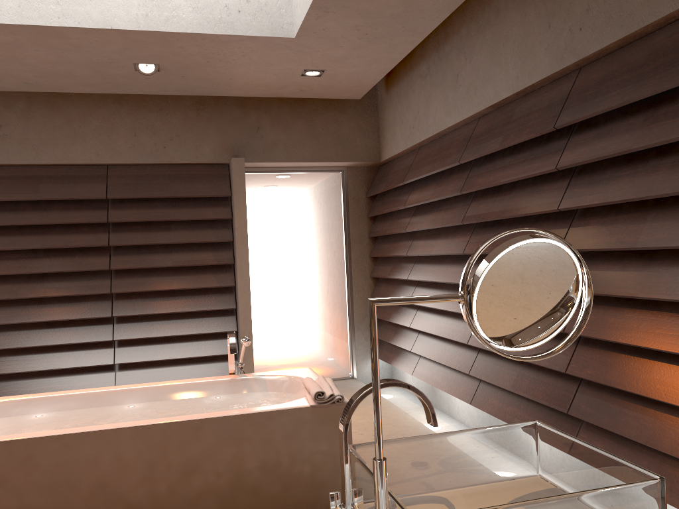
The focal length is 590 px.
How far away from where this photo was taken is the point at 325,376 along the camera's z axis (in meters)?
5.49

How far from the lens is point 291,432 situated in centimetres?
261

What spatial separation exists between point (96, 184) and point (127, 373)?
1.54 metres

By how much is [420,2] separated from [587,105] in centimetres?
113

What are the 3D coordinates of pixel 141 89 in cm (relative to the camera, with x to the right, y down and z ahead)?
(-151, -126, 448)

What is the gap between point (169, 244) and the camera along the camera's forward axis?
193 inches

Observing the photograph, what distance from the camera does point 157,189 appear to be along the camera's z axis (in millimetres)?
4813

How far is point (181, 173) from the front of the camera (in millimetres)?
4940

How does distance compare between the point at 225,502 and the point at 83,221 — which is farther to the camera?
the point at 83,221

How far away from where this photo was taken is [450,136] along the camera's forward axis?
4.09 meters

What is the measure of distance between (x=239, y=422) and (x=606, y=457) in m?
1.83

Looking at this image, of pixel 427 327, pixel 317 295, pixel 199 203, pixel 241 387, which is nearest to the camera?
pixel 241 387

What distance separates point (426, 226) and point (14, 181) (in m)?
3.21

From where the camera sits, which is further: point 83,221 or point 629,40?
point 83,221

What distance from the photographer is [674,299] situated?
6.87ft

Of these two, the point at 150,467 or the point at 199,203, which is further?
the point at 199,203

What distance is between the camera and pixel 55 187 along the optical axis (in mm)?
4639

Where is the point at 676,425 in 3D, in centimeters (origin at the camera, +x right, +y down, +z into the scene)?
(125, 63, 217)

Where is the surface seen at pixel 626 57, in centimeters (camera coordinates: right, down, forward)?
(119, -81, 243)

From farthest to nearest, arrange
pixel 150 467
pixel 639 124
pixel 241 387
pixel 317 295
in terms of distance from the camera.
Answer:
pixel 317 295
pixel 241 387
pixel 150 467
pixel 639 124

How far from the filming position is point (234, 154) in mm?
5021

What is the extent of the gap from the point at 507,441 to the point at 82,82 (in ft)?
13.4

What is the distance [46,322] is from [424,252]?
9.89 ft
